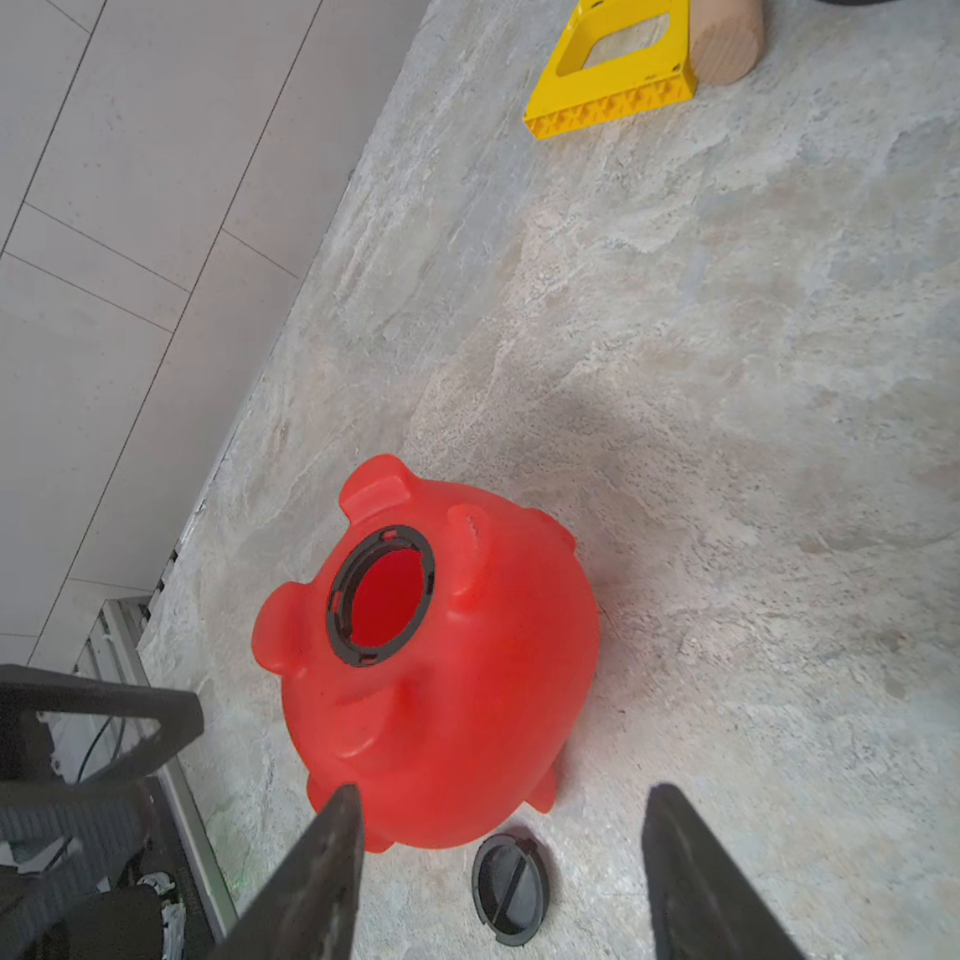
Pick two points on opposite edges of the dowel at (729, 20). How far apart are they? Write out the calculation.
Actual size ≈ 3.1 cm
Edge pixels: (689, 20), (764, 20)
Apparent size = 764 − 689 = 75 px
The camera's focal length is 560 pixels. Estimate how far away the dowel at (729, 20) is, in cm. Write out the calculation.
Distance = focal length × actual size / apparent size = 560 × 3.1 / 75 = 23.1 cm
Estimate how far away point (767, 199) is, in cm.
24.1
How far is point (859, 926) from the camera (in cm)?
16.5
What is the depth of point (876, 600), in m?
0.183
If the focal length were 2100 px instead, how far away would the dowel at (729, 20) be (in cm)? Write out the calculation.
Distance = focal length × actual size / apparent size = 2100 × 3.1 / 75 = 86.8 cm
